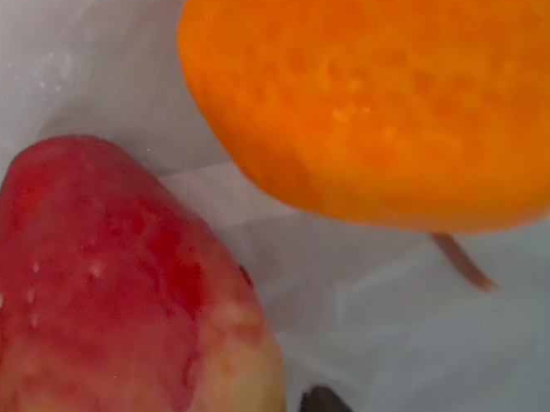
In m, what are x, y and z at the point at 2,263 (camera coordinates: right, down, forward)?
(-0.048, 0.011, 0.094)

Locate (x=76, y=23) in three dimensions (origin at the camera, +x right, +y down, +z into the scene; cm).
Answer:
(-4.8, -4.2, 12.7)

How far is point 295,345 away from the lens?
133 millimetres

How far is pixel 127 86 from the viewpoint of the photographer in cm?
12.8

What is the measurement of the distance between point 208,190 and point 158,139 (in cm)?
1.6

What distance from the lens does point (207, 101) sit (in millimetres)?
99

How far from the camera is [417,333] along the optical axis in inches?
5.18

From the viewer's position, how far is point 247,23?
0.089 metres

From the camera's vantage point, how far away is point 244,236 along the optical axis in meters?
0.131

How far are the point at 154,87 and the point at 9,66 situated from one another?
39 millimetres

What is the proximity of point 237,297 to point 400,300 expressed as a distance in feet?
0.142

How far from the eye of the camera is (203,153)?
5.10 inches

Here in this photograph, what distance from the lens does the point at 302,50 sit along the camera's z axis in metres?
0.086

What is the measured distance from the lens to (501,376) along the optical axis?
13.2 centimetres

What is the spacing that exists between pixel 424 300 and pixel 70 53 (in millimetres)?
92

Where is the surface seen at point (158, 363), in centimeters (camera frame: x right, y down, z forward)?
(-1.8, 2.2, 8.7)
